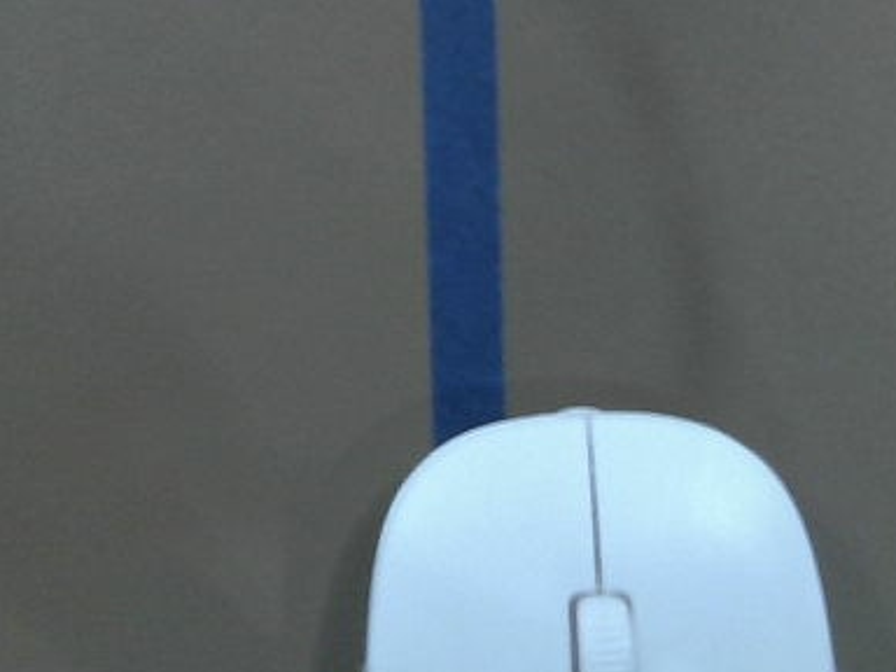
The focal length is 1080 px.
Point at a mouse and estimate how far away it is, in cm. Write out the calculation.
Location: (600, 605)
Edge pixels: (369, 595), (822, 595)
Size in the image = 822 - 369 = 453 px
True size ≈ 5.2 cm
Depth = focal length * true size / size in the image = 1080 * 5.2 / 453 = 12.4 cm
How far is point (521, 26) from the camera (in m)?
0.147
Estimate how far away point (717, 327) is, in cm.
15.1
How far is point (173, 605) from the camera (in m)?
0.153
